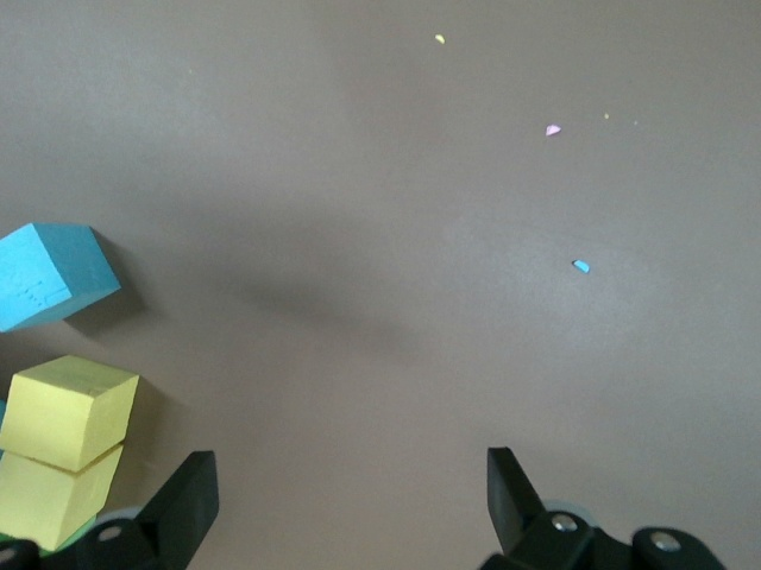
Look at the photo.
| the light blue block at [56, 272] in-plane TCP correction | Left by 22 cm, up by 5 cm. |
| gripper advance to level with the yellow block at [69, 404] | 17 cm. |
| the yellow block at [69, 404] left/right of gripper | Left. |
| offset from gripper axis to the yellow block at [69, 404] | Left by 22 cm, down by 5 cm. |
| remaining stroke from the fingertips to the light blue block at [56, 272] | 17 cm. |
